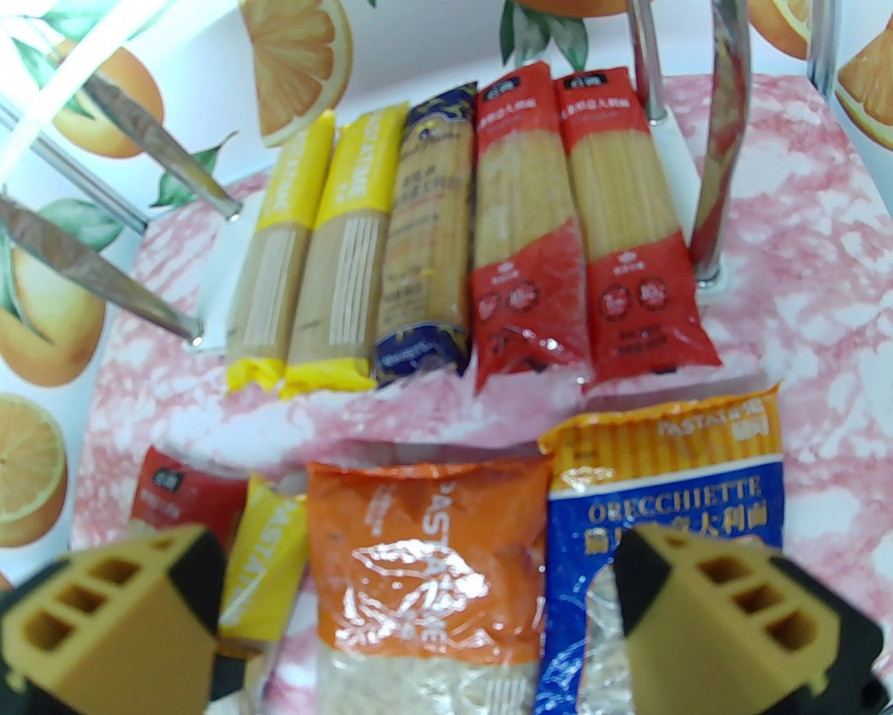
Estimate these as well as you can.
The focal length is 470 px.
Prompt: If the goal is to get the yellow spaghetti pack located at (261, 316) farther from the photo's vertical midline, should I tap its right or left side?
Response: Right.

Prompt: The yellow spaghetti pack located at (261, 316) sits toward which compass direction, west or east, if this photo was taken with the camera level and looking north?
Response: West.

